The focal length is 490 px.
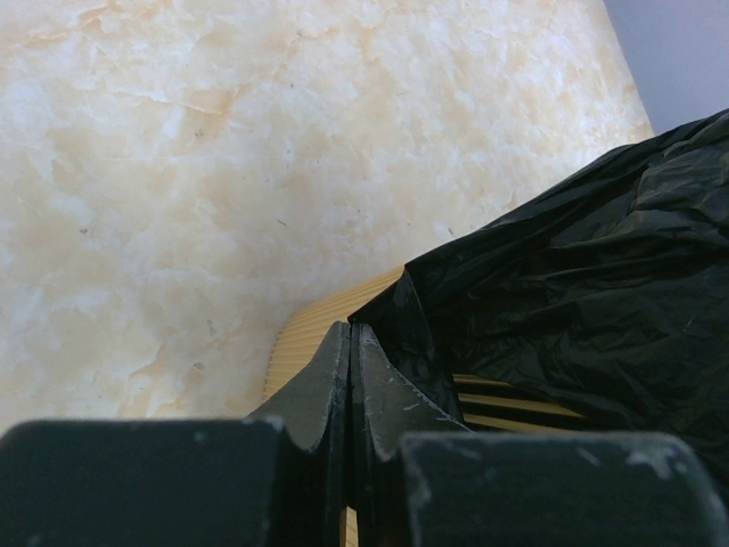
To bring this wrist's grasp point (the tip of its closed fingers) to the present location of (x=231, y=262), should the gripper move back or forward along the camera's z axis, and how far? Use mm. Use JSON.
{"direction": "forward", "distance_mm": 189}

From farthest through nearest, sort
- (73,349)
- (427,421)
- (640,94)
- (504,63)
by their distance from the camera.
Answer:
(640,94), (504,63), (73,349), (427,421)

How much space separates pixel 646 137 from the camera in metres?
0.621

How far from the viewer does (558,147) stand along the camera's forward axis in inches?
20.94

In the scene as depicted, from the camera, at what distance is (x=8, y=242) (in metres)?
0.275

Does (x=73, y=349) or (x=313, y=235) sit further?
(x=313, y=235)

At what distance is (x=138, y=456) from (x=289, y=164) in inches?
13.94

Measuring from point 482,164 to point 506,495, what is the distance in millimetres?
467

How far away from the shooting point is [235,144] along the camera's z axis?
352mm

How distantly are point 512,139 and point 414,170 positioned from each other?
0.437 feet

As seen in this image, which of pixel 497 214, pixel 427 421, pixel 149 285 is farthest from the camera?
pixel 497 214

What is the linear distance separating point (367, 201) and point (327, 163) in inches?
1.74

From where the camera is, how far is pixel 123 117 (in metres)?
0.316

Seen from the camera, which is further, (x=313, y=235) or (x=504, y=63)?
(x=504, y=63)

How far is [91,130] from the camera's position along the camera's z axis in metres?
0.305

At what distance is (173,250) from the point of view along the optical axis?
320 millimetres

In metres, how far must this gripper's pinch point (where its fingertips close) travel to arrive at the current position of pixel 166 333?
0.203

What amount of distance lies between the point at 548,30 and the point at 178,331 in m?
0.512

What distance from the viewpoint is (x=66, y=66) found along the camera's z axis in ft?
0.995

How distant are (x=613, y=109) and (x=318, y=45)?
389mm

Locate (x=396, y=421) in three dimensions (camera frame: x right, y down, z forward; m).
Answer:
(0.005, 0.024, 0.080)

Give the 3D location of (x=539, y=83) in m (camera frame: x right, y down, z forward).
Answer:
(0.187, -0.204, 0.532)

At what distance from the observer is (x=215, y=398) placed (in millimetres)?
320

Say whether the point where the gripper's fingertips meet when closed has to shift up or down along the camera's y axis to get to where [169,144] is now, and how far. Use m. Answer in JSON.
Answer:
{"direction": "up", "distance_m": 0.107}

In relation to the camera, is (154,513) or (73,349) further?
(73,349)

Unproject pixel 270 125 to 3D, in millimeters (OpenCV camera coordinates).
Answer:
(-71, -111, 368)

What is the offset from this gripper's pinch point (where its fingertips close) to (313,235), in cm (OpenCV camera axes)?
(-3.4, -4.8, 22.3)
